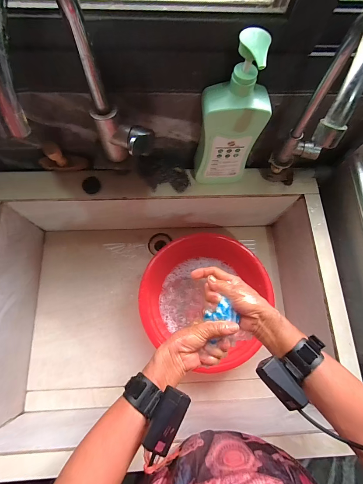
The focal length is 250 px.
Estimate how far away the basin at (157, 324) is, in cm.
62.1
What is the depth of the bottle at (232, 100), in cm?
43.3
